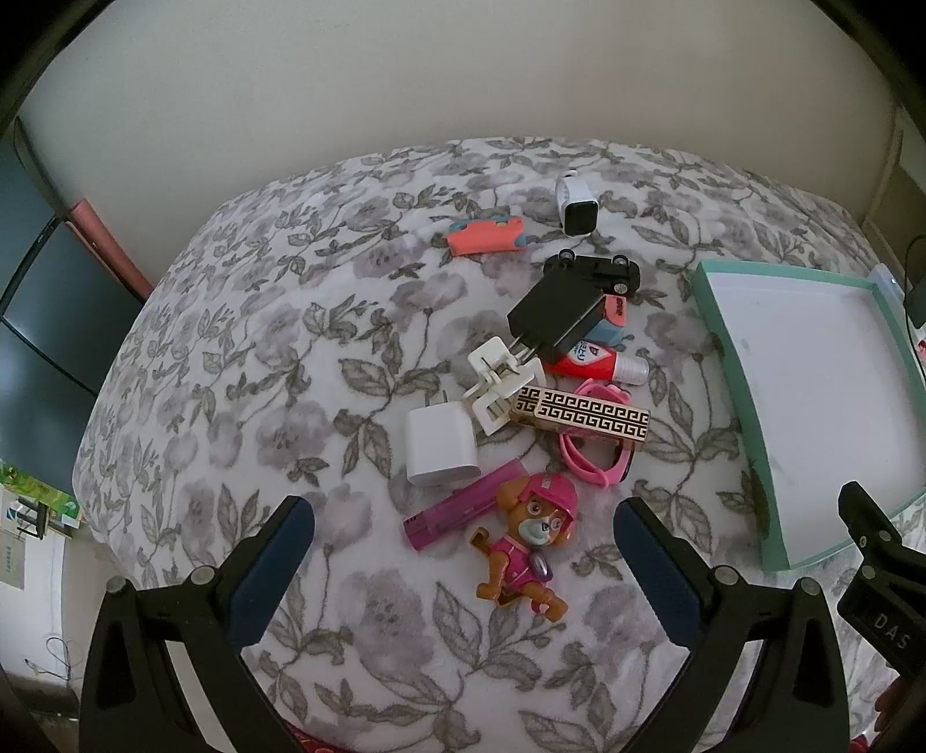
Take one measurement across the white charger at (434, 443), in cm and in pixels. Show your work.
Real size ≈ 4.1 cm
Opposite edges: (405, 447), (476, 439)
Size in the image = √((476 − 405)² + (447 − 439)²) = 71 px
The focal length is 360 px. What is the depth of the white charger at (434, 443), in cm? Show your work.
Distance = focal length × real size / size in the image = 360 × 4.1 / 71 = 20.8 cm
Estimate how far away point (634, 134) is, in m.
0.374
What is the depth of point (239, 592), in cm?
6.0
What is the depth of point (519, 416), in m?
0.201
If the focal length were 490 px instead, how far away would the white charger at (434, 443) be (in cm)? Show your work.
Distance = focal length × real size / size in the image = 490 × 4.1 / 71 = 28.3 cm
